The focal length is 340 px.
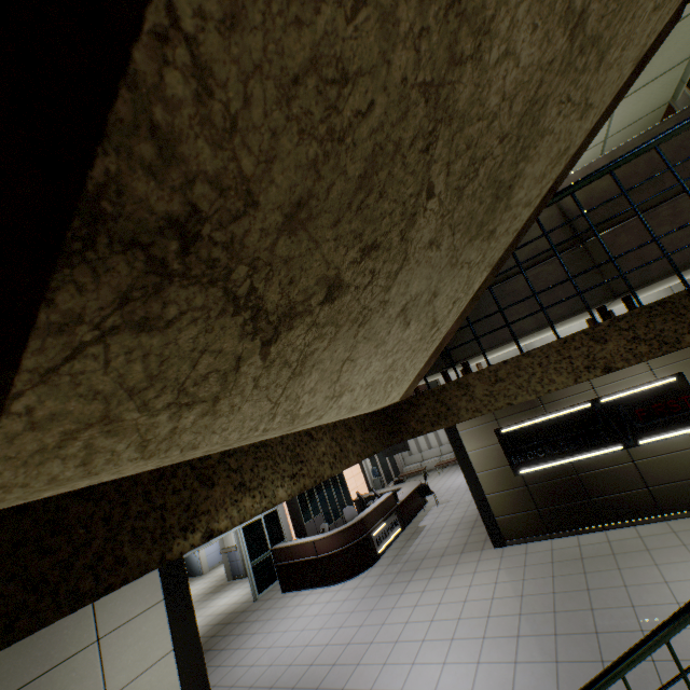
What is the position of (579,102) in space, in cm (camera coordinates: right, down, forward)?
(116, -120, 171)

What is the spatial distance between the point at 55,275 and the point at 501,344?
2741 millimetres

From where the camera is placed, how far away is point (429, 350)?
95.2 inches

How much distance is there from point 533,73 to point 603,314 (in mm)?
1829

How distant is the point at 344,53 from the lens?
0.67m

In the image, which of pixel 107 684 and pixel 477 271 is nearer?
pixel 477 271

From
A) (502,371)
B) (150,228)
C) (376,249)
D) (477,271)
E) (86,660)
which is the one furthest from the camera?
(86,660)

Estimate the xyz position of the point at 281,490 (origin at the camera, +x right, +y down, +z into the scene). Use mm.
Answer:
(-297, 683, 1626)

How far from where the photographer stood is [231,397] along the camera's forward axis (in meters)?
1.07

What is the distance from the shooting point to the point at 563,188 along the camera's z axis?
8.42 feet

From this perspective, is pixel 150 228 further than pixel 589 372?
No

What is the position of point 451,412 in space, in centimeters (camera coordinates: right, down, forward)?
(78, 49, 253)

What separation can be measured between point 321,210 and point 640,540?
834 cm

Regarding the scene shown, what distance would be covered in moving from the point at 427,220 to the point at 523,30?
0.59m

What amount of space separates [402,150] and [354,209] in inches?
8.4

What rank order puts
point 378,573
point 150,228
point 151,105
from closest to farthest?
1. point 151,105
2. point 150,228
3. point 378,573

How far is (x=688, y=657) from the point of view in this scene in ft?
12.2

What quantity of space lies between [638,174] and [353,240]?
252cm

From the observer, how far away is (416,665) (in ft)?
16.6

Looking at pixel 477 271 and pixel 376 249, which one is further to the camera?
pixel 477 271

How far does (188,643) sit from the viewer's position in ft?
12.4

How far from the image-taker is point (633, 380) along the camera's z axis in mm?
6766

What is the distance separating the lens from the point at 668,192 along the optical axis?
7.44 feet
